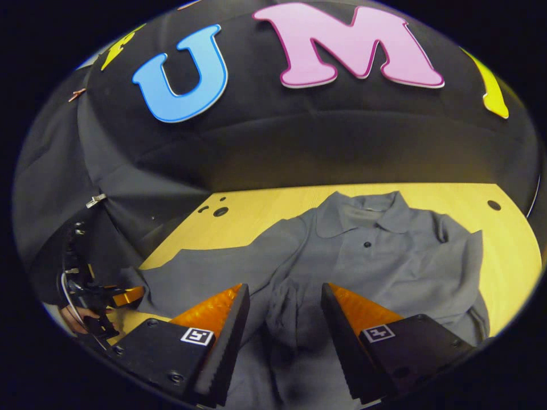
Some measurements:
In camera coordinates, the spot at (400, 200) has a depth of 387 millimetres.
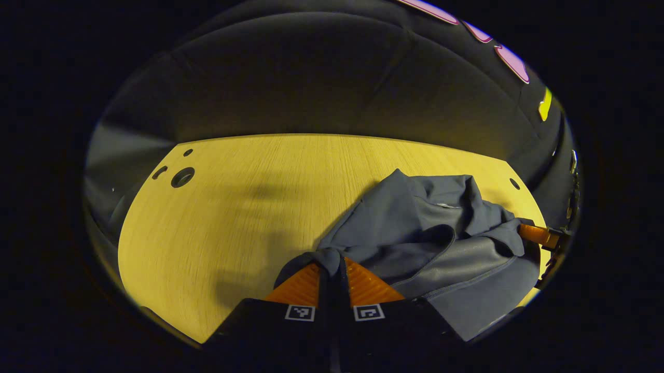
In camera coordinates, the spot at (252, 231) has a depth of 163 millimetres.
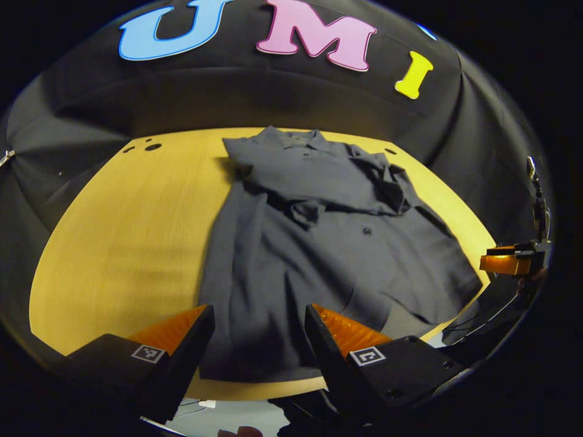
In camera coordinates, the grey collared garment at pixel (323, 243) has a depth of 230 millimetres.
